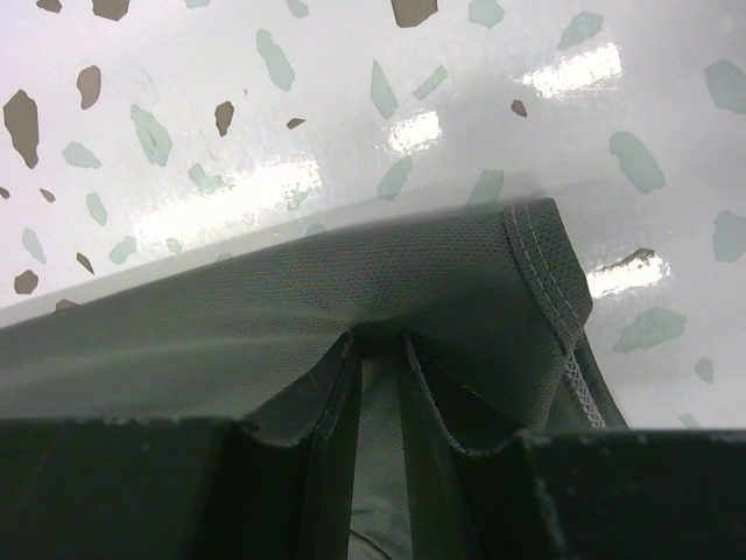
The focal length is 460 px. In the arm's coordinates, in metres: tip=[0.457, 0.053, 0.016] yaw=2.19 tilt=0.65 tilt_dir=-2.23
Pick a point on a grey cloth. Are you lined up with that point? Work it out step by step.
Grey cloth: pixel (487, 286)
Spot straight below the gripper: (378, 342)
Offset right in the image ~ 0.033 m
Offset up in the image ~ 0.021 m
Image right, in the arm's axes = (cos(yaw), sin(yaw)) = (cos(2.19), sin(2.19)) = (-0.580, 0.814)
Image up, in the arm's axes = (-sin(yaw), cos(yaw)) = (-0.814, -0.580)
Move = offset right * image right + offset up * image up = 0.033 * (-0.580, 0.814) + 0.021 * (-0.814, -0.580) = (-0.036, 0.015) m
Target = tip + move = (0.457, 0.053) + (-0.036, 0.015) = (0.421, 0.068) m
Distance to move = sqrt((-0.036)**2 + 0.015**2) = 0.039 m
Lined up (within 0.02 m)? 0.039 >= 0.02, so no
